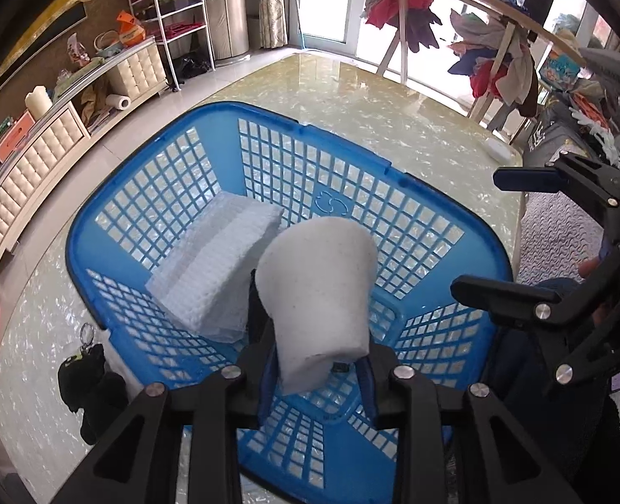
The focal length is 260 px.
Q1. Estimate, in the real 3D scene, the distance from the spot at (344, 267) to the spot at (301, 292). Tell me briefly.
A1. Around 1.7 cm, point to point.

Q2. how far between the spot at (108, 145) and the spot at (202, 359)
Tell me briefly.
A2. Straight line: 146.4 cm.

Q3. Is a blue basket in the frame?
A3. yes

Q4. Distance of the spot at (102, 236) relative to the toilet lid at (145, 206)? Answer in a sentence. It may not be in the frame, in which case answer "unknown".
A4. unknown

